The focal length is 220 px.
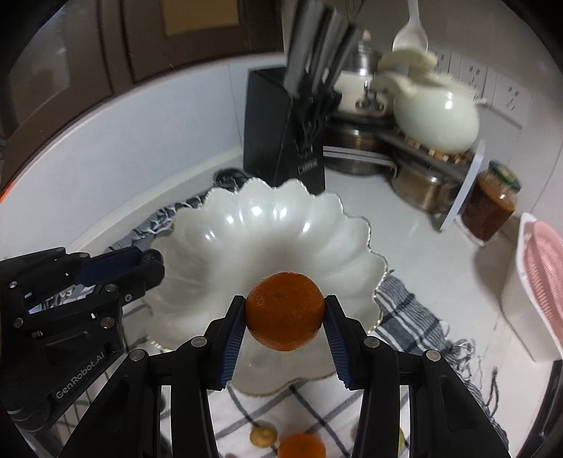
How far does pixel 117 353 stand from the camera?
62mm

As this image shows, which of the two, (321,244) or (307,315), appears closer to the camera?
(307,315)

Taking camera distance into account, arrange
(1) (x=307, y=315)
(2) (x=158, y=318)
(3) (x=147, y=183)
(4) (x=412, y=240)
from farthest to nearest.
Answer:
1. (3) (x=147, y=183)
2. (4) (x=412, y=240)
3. (2) (x=158, y=318)
4. (1) (x=307, y=315)

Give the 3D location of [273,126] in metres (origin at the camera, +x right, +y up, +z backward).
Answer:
(-0.016, 0.164, -0.276)

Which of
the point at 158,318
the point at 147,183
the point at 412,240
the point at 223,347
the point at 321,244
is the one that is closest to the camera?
the point at 223,347

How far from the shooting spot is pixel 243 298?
0.12 metres

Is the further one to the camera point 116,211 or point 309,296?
point 116,211

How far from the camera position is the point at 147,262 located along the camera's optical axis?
0.403 feet

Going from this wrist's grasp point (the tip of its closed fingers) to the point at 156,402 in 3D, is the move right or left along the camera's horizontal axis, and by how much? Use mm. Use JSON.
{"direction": "left", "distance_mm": 47}

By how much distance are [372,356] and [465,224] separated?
429 mm

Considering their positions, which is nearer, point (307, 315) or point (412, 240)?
point (307, 315)

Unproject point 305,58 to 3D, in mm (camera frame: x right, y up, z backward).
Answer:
(23, 203, -176)

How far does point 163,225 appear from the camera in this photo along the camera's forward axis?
0.36 meters

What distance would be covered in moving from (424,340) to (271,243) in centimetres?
25.3

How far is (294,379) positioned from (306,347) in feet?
0.18

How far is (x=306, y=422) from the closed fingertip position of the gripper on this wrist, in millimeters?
161

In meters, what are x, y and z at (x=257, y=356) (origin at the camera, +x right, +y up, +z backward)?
(-0.030, -0.122, -0.210)

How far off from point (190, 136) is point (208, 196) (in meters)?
0.16

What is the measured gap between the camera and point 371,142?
36.3 cm

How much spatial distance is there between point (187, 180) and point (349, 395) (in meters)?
0.44

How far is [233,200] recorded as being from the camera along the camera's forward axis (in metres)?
0.32

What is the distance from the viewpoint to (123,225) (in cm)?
33.9

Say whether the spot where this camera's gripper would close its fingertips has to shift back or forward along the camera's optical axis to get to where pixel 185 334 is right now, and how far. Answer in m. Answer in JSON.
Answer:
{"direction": "forward", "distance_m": 0.084}

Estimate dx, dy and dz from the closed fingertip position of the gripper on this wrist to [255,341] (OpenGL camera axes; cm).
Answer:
(-3.5, -7.5, -9.6)

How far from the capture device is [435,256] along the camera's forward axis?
0.30 metres

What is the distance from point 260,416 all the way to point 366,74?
0.53 m

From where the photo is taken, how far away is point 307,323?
0.10 m
